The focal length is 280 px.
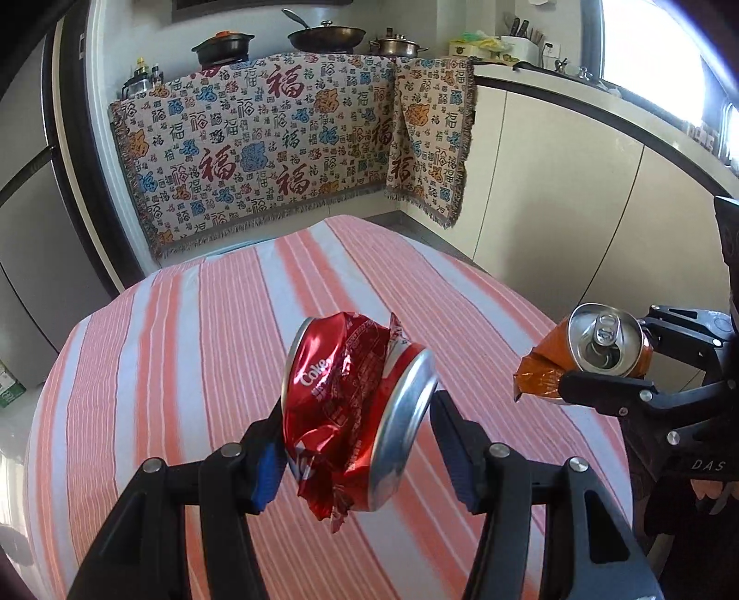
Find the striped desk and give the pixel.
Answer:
(194, 350)

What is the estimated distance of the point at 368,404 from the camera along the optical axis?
0.088 metres

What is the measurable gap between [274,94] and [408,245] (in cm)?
70.6

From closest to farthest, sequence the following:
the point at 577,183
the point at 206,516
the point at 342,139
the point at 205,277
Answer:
the point at 206,516, the point at 205,277, the point at 577,183, the point at 342,139

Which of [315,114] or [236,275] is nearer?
[236,275]

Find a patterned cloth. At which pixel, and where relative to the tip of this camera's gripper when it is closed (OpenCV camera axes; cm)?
(276, 153), offset (-27.8, -54.5, 64.2)

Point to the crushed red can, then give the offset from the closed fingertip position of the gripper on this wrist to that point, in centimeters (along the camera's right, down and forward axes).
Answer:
[353, 417], offset (-0.3, 0.0, -4.3)

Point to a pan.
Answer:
(325, 34)

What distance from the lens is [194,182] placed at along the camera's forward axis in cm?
69.2

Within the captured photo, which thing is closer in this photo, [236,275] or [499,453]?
[499,453]

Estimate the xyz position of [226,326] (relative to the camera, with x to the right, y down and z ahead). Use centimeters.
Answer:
(-13.8, 1.5, 26.1)

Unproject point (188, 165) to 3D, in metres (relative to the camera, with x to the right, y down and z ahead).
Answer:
(-0.530, -0.443, 0.645)

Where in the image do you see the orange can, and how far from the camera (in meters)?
(596,355), 0.118 meters

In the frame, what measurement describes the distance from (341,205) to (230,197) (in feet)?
1.423

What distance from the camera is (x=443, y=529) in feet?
0.481

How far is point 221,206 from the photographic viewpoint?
79.9 centimetres

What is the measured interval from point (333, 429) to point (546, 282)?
877mm

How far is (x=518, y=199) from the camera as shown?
0.706 meters

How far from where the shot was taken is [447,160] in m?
0.815

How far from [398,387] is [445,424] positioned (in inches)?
0.97

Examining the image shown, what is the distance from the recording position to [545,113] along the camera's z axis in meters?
0.480

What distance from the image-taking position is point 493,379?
0.228 m
